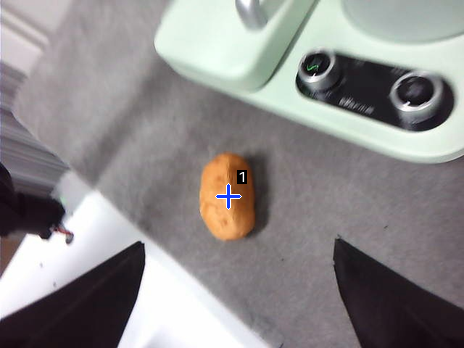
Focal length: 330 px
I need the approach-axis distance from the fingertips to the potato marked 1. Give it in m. 0.191 metres
